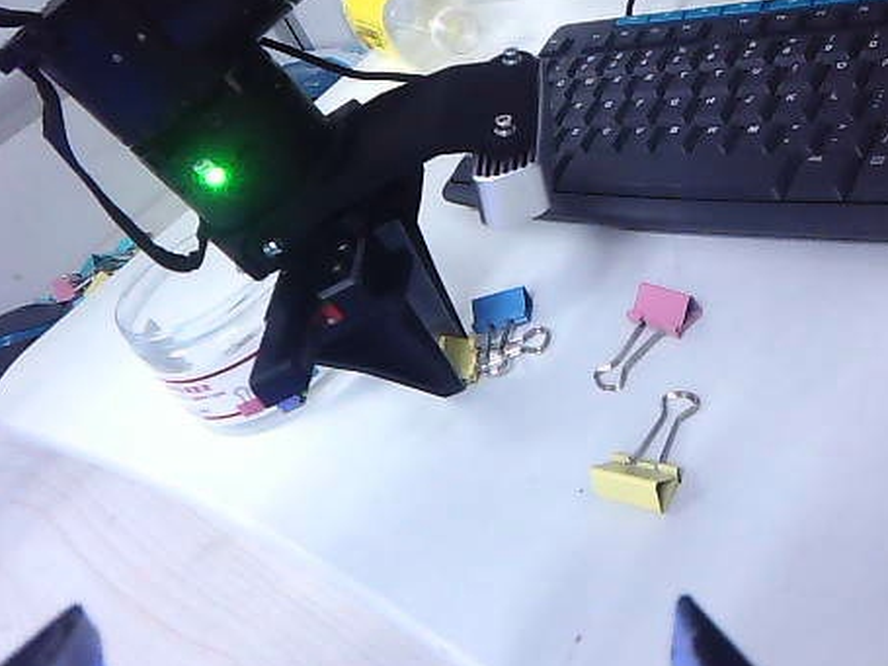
10 centimeters forward along the gripper axis — would that still leave it short of the yellow clip located at x=629, y=479? Answer in JSON. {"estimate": true}
If the gripper were to line up with the yellow clip located at x=629, y=479, would it shift left or right? Answer in JSON. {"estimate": "right"}
